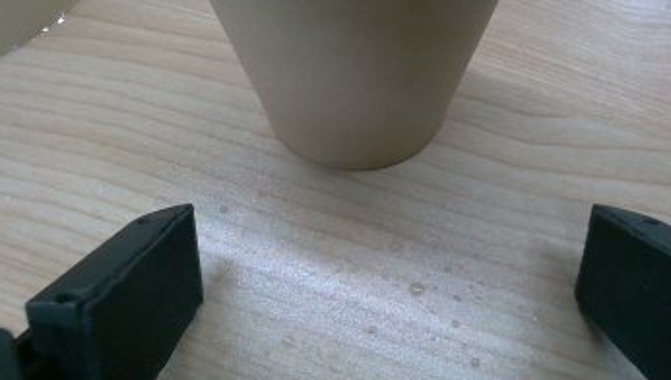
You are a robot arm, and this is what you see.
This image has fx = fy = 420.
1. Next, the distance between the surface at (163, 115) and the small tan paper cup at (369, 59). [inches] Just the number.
3
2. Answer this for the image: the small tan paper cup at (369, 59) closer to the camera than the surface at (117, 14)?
yep
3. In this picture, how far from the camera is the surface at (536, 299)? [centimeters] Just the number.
10
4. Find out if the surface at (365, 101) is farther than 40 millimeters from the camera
yep
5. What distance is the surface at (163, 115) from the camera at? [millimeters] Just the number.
128
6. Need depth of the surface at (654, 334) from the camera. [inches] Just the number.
3
